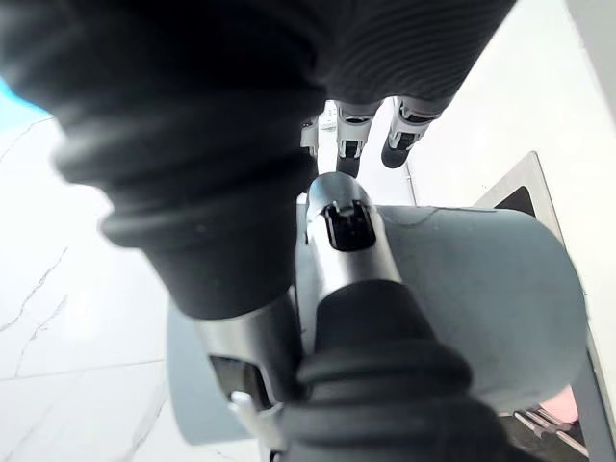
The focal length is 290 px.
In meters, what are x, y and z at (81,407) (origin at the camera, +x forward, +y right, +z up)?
(0.637, -0.481, -0.362)

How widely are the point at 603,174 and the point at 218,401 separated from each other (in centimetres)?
26.4

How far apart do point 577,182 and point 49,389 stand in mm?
959

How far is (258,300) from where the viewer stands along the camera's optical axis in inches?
2.36

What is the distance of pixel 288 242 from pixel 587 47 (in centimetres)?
27.4

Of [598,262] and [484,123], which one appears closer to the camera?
[598,262]

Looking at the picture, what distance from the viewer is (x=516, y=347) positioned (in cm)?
9.1

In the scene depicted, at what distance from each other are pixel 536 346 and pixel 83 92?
0.424 feet

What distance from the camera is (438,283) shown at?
94 mm

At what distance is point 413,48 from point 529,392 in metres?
0.107

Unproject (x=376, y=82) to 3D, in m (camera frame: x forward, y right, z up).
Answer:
(0.085, 0.022, 0.047)

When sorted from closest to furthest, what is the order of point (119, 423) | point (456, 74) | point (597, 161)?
point (456, 74) → point (597, 161) → point (119, 423)

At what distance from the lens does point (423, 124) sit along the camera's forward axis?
5.21 inches

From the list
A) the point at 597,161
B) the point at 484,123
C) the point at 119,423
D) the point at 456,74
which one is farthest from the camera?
the point at 119,423

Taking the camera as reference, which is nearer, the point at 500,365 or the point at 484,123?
the point at 500,365

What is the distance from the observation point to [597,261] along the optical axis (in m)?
0.212

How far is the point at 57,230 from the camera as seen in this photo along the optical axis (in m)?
0.747

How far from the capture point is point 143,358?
658 mm

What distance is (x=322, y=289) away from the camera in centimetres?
7.4

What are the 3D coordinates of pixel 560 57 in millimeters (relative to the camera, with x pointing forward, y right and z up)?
(204, 184, 131)

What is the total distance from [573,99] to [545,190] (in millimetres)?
74

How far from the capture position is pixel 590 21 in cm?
19.5

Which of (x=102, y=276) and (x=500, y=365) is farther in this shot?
(x=102, y=276)
